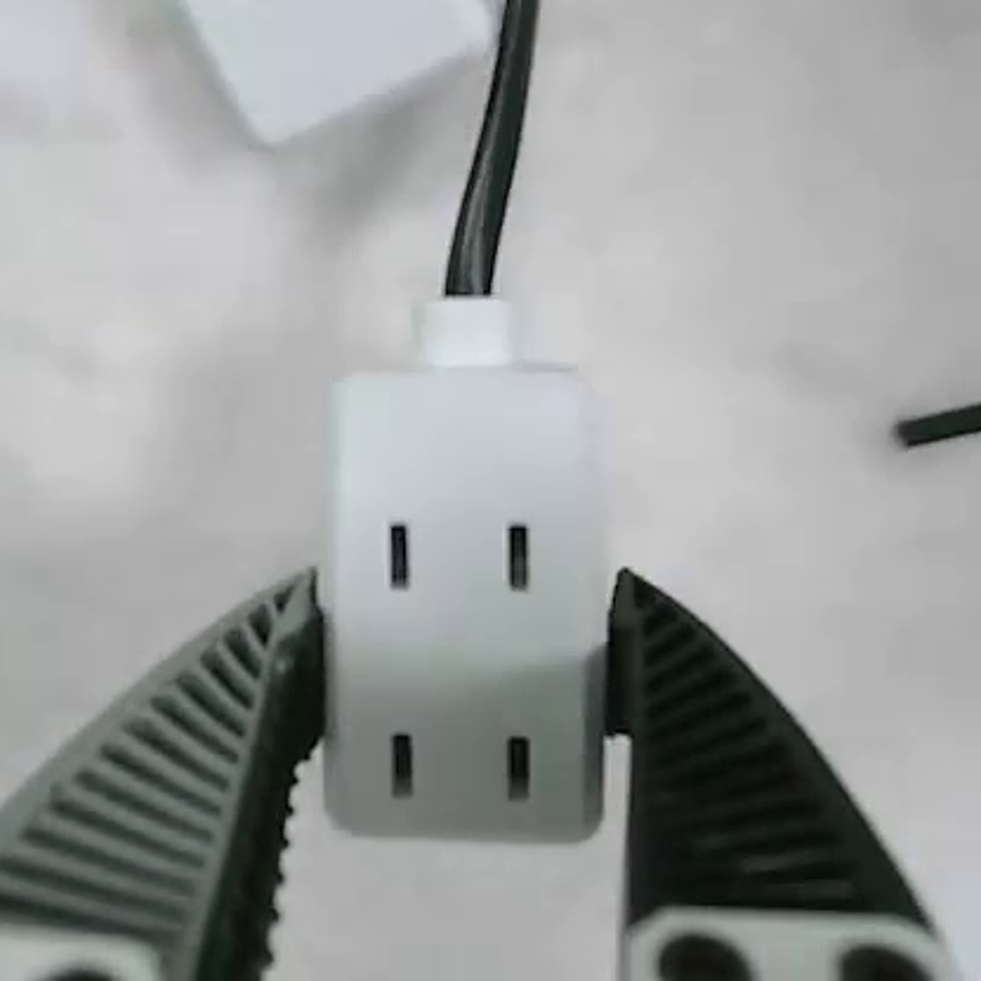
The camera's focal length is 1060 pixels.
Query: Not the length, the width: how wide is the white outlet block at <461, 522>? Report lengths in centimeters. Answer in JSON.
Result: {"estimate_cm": 2.9}
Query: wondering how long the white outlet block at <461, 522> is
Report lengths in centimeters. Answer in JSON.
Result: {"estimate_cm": 4.9}
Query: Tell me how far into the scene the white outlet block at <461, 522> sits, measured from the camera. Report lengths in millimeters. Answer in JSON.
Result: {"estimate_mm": 111}
